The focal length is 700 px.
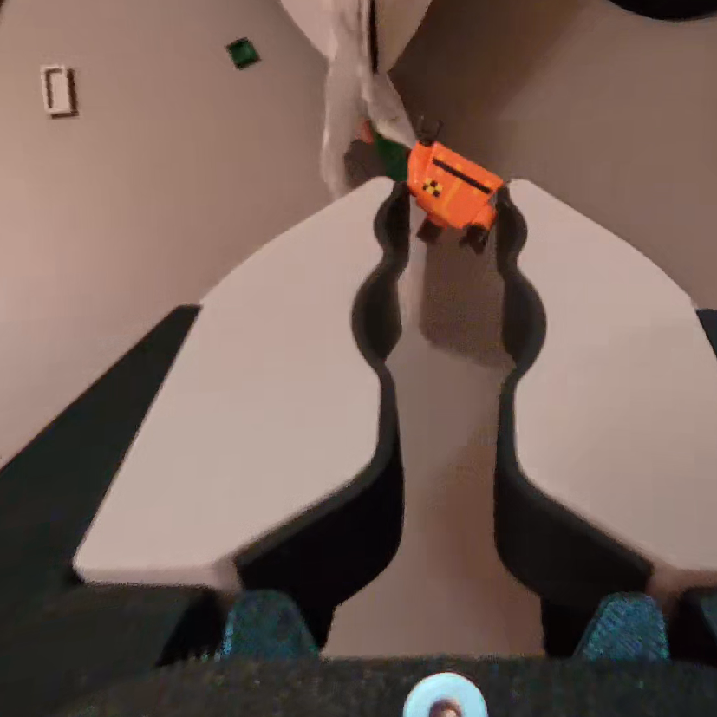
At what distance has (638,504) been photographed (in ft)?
0.226

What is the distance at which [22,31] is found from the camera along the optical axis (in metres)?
0.224

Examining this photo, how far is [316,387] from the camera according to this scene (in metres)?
0.084

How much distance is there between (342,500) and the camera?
0.073m

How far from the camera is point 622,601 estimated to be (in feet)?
0.202

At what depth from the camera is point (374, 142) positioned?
6.41 inches

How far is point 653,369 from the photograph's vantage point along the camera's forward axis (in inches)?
3.22

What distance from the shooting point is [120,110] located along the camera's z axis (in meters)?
0.225

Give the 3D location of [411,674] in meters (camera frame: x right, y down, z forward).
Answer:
(0.005, 0.023, 0.056)

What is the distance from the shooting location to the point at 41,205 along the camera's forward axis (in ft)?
0.738
